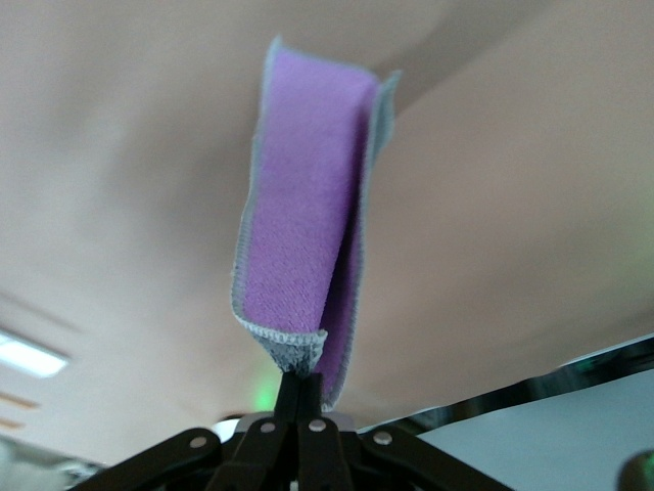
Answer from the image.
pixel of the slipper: Not found.
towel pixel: (306, 225)
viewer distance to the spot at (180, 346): 72 cm.
